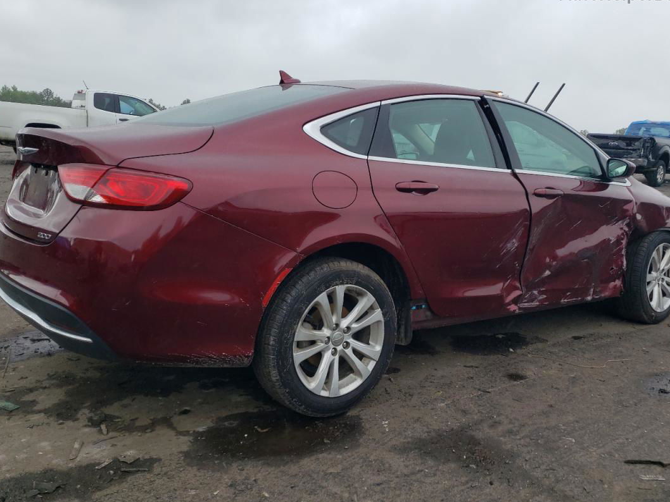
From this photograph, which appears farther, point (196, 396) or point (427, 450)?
point (196, 396)

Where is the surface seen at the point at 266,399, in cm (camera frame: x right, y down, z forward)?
(-34, 74, 321)

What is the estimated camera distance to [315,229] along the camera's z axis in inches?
110

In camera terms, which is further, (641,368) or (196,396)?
(641,368)

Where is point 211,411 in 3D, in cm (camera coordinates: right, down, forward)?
(-58, 76, 304)

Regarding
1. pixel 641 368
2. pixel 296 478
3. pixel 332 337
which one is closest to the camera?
pixel 296 478

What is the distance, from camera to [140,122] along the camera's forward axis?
3223mm

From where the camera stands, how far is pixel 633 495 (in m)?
2.41

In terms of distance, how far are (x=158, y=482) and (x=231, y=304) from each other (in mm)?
728

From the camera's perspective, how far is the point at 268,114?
2.96m

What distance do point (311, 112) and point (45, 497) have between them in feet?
6.34

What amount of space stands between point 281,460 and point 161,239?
3.35 ft

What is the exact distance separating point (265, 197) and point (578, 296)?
246cm

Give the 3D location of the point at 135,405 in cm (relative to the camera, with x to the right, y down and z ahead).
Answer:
(-95, 74, 308)

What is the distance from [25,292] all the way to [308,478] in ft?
4.70

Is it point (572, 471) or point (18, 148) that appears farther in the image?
point (18, 148)

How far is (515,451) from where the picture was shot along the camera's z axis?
2726 millimetres

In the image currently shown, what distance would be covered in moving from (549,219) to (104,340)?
258 cm

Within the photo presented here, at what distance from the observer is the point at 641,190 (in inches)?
180

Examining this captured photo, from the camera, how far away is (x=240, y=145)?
2.76m

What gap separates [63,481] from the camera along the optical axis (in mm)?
2435

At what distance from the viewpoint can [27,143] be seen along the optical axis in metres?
2.95

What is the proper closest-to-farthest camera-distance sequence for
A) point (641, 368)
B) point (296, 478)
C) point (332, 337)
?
point (296, 478)
point (332, 337)
point (641, 368)
